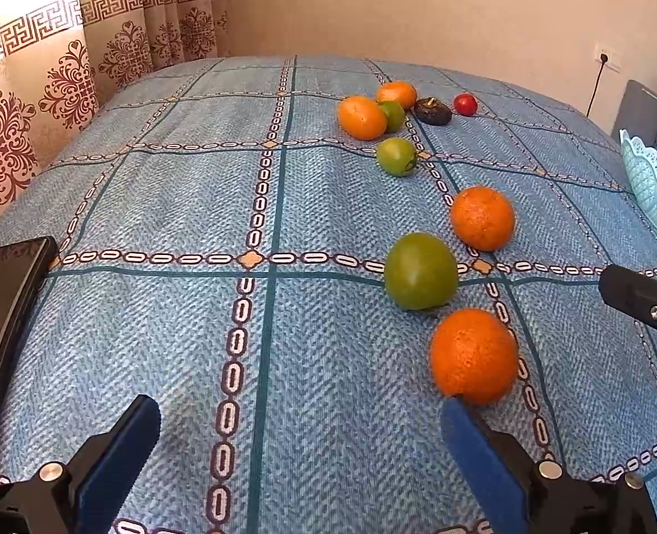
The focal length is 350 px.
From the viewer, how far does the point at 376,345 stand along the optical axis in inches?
5.70

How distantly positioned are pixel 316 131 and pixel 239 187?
0.10 meters

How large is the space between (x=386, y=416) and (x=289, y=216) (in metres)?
0.12

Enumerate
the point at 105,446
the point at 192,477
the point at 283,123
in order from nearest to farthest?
the point at 105,446 < the point at 192,477 < the point at 283,123

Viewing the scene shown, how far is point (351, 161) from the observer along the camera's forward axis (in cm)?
24.9

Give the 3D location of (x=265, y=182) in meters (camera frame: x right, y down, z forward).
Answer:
(-0.041, -0.057, 0.223)

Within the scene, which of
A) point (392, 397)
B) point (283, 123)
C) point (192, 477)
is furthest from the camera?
point (283, 123)

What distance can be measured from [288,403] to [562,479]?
0.10m

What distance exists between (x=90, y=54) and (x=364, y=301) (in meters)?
0.65

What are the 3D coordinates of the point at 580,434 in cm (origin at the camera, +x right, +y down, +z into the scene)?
(12.2, 7.3, 11.6)

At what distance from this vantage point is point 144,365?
0.411 feet

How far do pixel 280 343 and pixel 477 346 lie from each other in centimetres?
7.9

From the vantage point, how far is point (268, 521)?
91mm

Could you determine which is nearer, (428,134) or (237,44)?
(428,134)

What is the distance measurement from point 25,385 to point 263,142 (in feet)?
0.78

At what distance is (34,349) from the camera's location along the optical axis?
0.12 m

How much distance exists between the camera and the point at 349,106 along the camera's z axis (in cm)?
27.0

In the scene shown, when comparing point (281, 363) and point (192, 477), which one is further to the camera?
point (281, 363)

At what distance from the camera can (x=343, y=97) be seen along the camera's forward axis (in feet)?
1.17

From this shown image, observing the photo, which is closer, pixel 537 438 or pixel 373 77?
pixel 537 438

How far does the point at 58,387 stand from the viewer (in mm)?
111

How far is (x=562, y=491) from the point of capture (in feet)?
0.17

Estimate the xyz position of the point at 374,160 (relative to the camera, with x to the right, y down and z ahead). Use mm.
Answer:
(36, -83, 260)
